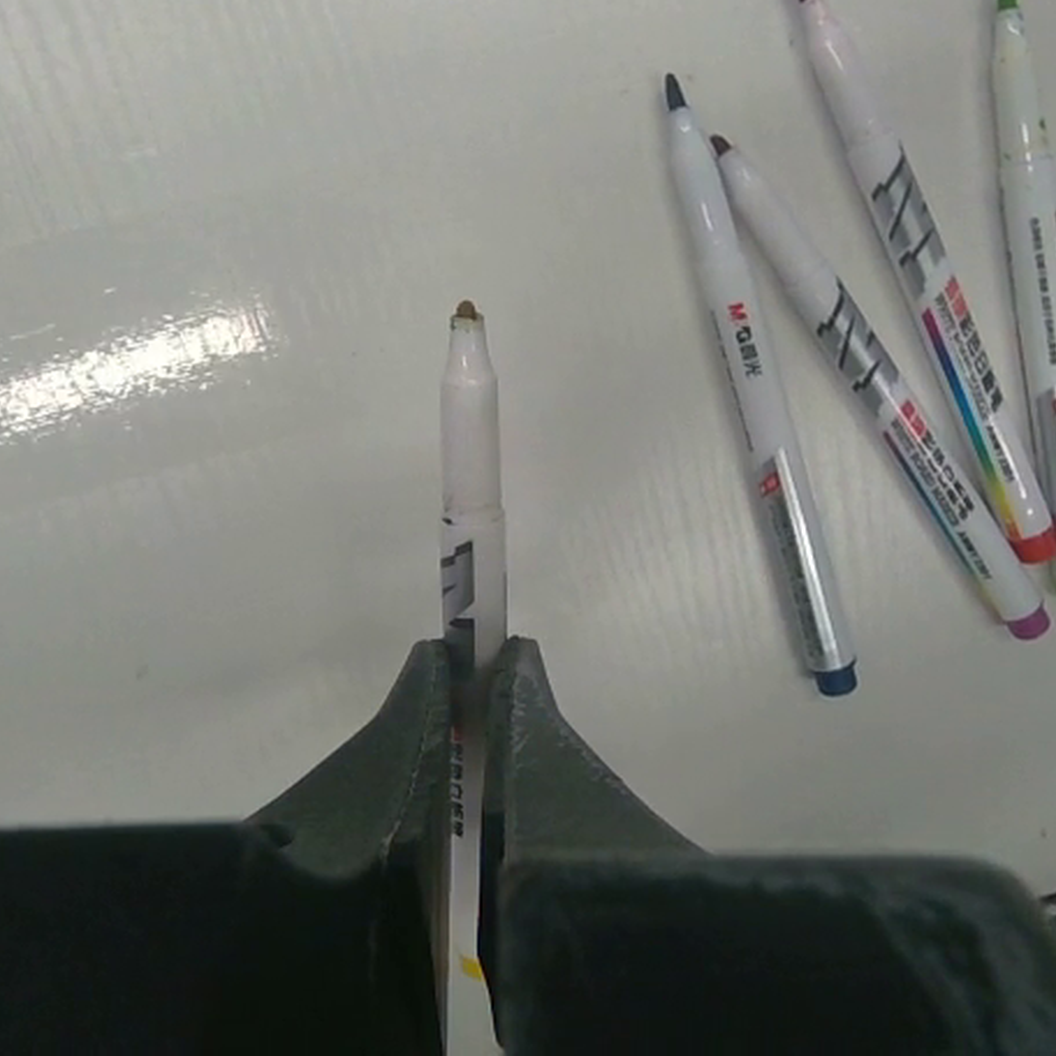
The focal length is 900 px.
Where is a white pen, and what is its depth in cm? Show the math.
Pixel: (779, 471)
Edge pixels: (669, 78), (840, 693)
Span in pixels = √((840 − 669)² + (693 − 78)²) = 638 px
Real span ≈ 13.4 cm
Distance from the camera = focal length × real span / span in pixels = 900 × 13.4 / 638 = 18.9 cm
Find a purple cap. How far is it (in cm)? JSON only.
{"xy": [1024, 628], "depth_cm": 20.3}
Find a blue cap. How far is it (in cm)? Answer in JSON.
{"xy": [834, 684], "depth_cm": 20.0}
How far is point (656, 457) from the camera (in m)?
0.191
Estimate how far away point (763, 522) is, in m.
0.197
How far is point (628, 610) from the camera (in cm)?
19.8
